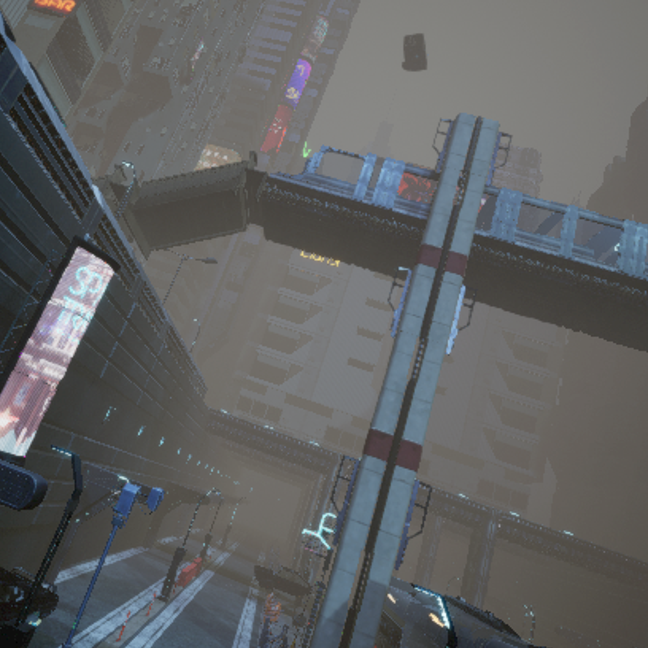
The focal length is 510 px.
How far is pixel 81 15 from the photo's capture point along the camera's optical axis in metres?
36.6

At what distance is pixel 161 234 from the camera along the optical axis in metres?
28.5

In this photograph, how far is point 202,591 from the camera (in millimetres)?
29853

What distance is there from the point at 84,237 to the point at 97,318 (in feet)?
12.9

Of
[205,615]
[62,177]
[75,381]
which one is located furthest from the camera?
[205,615]

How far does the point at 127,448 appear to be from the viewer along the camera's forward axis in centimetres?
2693

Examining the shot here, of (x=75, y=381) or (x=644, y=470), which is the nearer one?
(x=75, y=381)

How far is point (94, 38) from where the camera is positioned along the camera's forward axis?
39001mm

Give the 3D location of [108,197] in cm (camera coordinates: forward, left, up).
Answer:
(2565, 1157, 676)

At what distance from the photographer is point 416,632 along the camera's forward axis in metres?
20.3

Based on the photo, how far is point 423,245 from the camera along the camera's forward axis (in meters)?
24.5

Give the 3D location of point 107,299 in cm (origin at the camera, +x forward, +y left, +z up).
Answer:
(1834, 832, 95)

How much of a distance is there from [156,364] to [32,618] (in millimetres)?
15115

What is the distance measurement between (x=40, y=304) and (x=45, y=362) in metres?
3.16

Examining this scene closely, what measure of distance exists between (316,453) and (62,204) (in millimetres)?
36998

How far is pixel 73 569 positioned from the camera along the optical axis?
76.7ft

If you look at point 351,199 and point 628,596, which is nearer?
point 351,199

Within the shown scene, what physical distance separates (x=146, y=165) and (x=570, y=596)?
6176cm

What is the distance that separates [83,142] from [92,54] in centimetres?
1555

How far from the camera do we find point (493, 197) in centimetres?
2897

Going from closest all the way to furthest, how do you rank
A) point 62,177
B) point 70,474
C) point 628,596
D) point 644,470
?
point 62,177, point 70,474, point 628,596, point 644,470

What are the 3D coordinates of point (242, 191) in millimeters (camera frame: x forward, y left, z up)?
(27519, 4662, 7325)

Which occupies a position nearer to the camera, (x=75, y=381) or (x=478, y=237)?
(x=75, y=381)
